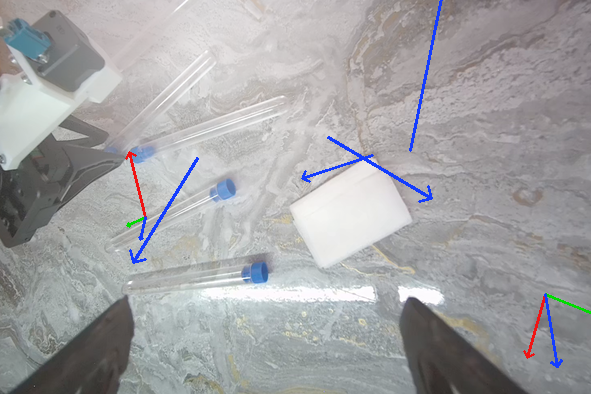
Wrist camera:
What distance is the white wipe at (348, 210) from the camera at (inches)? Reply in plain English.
The white wipe at (348, 210) has a depth from the camera of 8.0 inches.
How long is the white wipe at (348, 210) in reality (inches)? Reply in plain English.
Judging from the image, the white wipe at (348, 210) is about 3.1 inches long.
